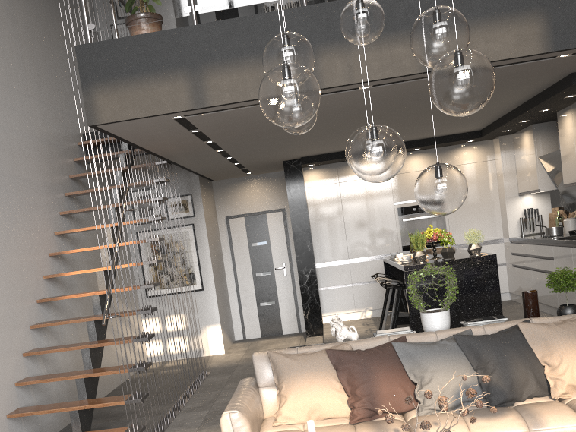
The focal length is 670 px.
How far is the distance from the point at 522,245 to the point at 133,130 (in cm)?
547

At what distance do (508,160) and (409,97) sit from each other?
3927mm

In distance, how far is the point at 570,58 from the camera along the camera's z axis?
17.5 ft

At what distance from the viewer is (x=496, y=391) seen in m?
4.08

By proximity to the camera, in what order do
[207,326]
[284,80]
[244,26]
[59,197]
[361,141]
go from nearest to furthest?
1. [284,80]
2. [361,141]
3. [244,26]
4. [59,197]
5. [207,326]

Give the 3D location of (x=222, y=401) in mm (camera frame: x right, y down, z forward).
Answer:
(-683, 1922, 6724)

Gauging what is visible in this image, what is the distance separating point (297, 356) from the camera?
175 inches

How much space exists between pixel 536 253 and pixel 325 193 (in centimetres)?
304

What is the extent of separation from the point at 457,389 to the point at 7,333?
3856 mm

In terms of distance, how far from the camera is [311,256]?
9453mm

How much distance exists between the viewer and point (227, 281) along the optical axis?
10.9 meters

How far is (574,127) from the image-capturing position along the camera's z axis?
23.6 feet

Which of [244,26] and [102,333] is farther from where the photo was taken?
[102,333]

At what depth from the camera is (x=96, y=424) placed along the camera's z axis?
21.1ft

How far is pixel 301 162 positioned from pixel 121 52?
176 inches

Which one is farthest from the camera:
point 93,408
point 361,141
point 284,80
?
point 93,408

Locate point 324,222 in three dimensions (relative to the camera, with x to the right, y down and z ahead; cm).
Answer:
(52, 11, 978)

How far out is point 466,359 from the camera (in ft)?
14.0

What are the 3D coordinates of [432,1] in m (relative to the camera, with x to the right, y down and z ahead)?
(1.04, -1.52, 5.05)

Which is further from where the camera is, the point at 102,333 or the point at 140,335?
the point at 102,333

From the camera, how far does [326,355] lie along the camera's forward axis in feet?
14.5

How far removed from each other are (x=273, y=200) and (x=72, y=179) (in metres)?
3.76

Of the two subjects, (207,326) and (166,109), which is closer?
(166,109)
